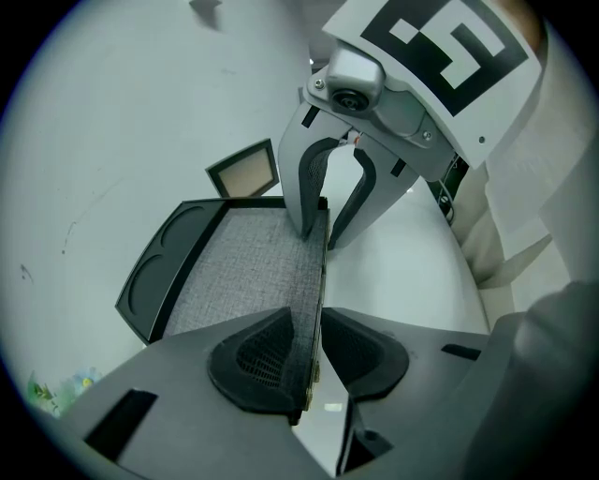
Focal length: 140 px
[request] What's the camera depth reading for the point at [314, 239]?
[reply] ~15.1 centimetres
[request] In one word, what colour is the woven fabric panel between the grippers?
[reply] Grey
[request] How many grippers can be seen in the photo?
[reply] Two grippers
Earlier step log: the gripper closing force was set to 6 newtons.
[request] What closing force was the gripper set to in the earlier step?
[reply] 6 newtons
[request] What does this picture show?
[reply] Two robotic grippers are holding the edge of a dark-framed, fabric-covered object over a white surface, with a small framed item nearby.
